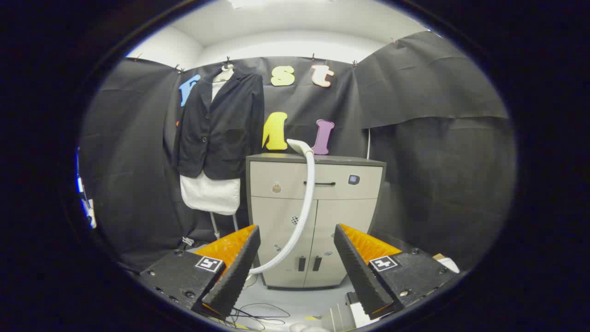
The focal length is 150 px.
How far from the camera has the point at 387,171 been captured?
87.3 cm

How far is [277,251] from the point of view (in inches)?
22.21

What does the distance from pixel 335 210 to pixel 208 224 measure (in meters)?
1.32

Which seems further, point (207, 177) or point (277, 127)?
point (277, 127)

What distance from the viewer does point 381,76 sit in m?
0.66

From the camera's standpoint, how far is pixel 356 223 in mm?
568

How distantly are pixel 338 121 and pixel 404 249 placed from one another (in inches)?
47.04

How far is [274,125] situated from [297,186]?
2.396 ft

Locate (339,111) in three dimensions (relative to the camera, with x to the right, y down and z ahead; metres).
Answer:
(0.327, -0.528, 1.108)

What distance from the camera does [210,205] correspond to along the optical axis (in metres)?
0.59

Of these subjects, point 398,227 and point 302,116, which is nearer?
point 398,227

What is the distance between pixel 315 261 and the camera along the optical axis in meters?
0.58

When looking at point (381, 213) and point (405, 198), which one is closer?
point (405, 198)

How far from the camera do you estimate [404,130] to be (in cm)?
64.6

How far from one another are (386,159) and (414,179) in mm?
289

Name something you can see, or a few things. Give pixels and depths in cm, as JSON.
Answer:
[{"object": "beige cabinet", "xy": [341, 202], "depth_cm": 54.8}, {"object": "white mannequin", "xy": [209, 193], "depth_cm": 57.9}, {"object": "dark jacket", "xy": [220, 127], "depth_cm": 58.9}]

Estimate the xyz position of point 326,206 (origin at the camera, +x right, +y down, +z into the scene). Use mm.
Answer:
(104, 172, 550)

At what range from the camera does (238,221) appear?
86.9 cm
